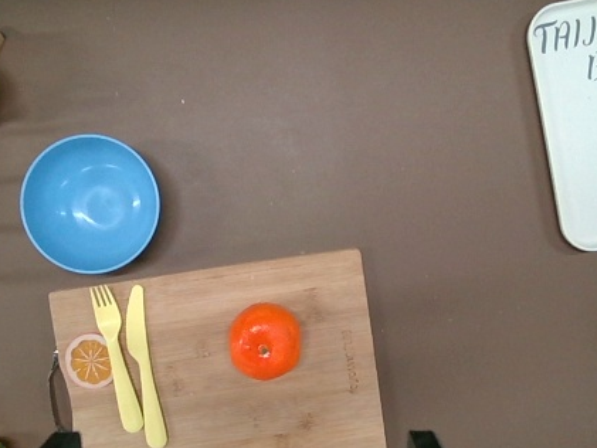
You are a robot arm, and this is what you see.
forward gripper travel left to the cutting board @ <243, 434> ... 40 cm
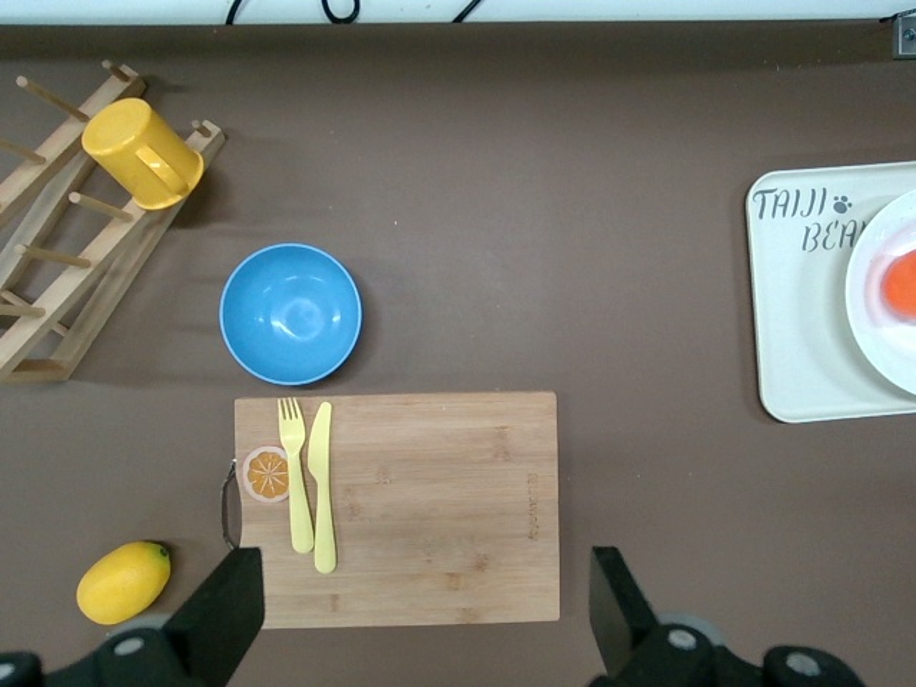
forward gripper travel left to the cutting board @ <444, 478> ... 40 cm
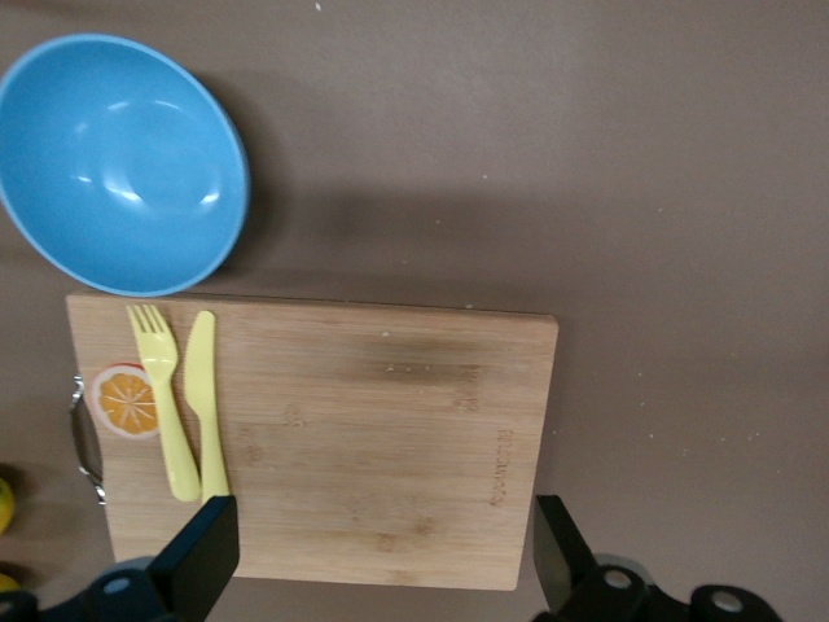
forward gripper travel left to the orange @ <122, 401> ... 19 cm
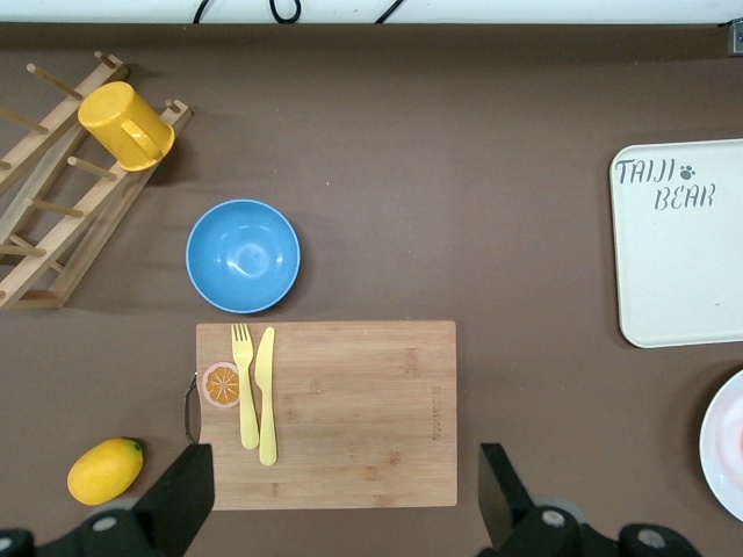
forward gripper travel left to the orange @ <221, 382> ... 39 cm
